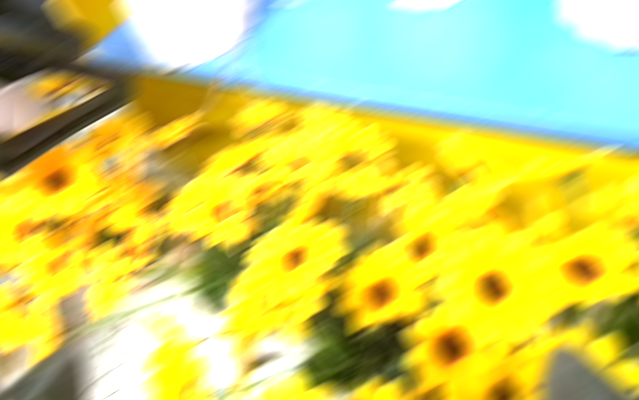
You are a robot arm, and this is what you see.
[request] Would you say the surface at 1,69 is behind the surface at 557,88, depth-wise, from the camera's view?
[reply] nope
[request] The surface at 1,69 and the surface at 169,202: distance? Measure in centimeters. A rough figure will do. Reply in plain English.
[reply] Around 13 centimeters, point to point.
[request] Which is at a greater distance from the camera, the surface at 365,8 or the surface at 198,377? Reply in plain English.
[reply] Farther: the surface at 365,8
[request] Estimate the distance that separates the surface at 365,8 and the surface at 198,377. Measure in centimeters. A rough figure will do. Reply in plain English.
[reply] Roughly 26 centimeters in a straight line.
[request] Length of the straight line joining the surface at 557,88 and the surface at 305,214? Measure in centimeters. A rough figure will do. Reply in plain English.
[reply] ~15 centimeters
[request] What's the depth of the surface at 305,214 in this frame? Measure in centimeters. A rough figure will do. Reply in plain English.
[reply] I'd estimate 27 centimeters.
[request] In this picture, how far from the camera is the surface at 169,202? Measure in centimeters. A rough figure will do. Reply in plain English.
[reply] It's 31 centimeters away.
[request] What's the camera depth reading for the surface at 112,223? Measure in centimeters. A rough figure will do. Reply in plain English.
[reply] I'd estimate 30 centimeters.
